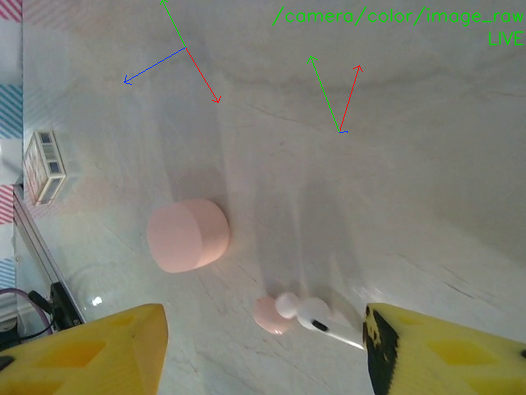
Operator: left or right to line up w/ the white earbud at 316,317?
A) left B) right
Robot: B
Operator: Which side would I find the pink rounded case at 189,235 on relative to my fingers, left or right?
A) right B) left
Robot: B
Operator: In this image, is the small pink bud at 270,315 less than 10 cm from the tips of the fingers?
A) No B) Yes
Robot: B
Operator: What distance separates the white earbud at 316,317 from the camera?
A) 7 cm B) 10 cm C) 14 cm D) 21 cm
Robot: C
